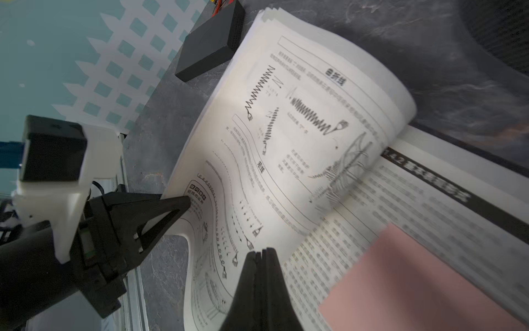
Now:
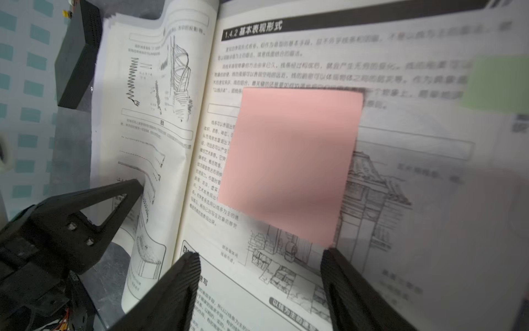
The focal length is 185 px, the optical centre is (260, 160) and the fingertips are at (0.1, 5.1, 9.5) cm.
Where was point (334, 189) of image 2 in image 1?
out of view
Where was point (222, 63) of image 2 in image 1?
[370, 176]
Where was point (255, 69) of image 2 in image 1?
[412, 215]
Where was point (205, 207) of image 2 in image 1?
[296, 293]
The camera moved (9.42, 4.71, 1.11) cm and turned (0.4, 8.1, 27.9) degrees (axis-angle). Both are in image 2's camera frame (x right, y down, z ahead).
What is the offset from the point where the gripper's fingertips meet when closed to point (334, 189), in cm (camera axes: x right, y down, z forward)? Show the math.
In image 1: out of view, so can't triangulate
Depth by eye ~ 10.0 cm
Right of the camera ~ 4.0 cm
Down from the camera ~ 1.4 cm
Offset = (right, down, depth) - fingertips = (4.0, 1.4, 10.0) - (0.1, 5.1, 9.5) = (3.9, -3.7, 0.5) cm
Would the fingertips close on that exact spot? no
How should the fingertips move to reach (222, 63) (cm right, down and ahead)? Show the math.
In image 1: (370, 176)
Lens distortion: small
Without the rotation = (370, 176) rotated by (-0.4, -8.1, -27.9) degrees = (333, 132)
Shift in x = 333 - 222 = 111 px
Pixels from centre = 333 - 260 = 73 px
Depth = (focal length * move right - pixels from centre * move ahead) / shift = (185 * 9.42 - 73 * 1.11) / 111 = (1742.7 - 81.03) / 111 = 1661.67 / 111 = 15.0 cm
Right of the camera ~ -3.1 cm
Down from the camera ~ -7.4 cm
Offset = (right, down, depth) - fingertips = (-3.1, -7.4, 15.0) - (0.1, 5.1, 9.5) = (-3.2, -12.5, 5.5) cm
Would the fingertips close on that exact spot? no
